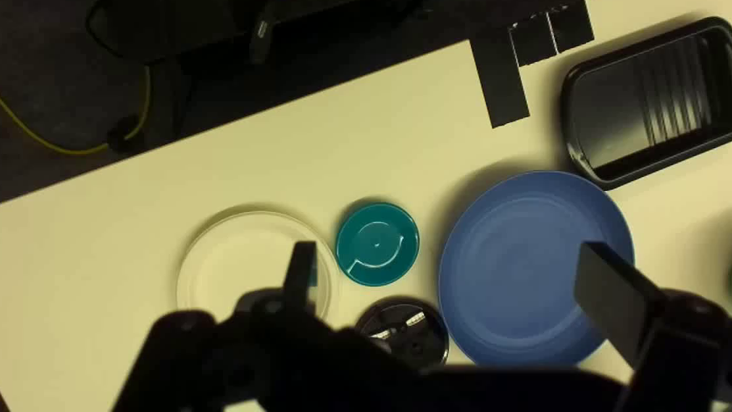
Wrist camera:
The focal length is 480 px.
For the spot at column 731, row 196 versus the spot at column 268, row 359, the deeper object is the spot at column 731, row 196.
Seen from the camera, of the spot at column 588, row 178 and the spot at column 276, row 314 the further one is the spot at column 588, row 178.
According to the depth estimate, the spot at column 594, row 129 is 23.4 inches from the camera.
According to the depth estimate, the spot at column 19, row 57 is 45.4 inches from the camera.
